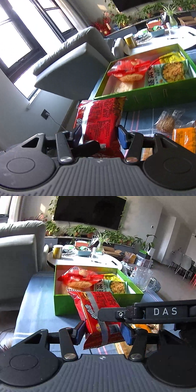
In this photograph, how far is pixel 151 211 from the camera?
2.448 meters

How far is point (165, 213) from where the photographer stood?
2739 millimetres

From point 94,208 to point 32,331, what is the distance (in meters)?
2.691

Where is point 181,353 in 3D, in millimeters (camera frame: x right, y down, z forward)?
(53, 38, 50)

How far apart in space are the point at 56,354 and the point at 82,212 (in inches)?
103.99

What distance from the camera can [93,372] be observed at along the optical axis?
4.6cm

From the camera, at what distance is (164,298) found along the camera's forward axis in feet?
5.818

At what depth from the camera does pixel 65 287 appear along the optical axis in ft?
1.192

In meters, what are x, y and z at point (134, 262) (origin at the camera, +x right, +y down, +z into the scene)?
(0.958, -0.846, 2.840)

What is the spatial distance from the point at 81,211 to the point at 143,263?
6.577 feet

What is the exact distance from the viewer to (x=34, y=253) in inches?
17.26

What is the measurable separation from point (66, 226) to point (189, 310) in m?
2.658

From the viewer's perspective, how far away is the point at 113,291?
0.373 metres

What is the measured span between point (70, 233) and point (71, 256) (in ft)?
4.912

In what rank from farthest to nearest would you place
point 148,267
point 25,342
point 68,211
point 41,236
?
1. point 148,267
2. point 68,211
3. point 41,236
4. point 25,342

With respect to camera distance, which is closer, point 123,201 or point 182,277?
point 123,201

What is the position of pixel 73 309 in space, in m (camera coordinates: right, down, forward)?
(-0.067, 0.042, 0.296)

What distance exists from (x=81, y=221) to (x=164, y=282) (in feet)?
7.968

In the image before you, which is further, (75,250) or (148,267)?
(148,267)

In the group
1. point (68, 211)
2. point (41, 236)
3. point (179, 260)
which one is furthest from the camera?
point (179, 260)

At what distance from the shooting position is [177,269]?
365.5cm

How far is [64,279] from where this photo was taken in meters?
0.377

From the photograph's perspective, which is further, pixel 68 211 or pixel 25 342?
pixel 68 211
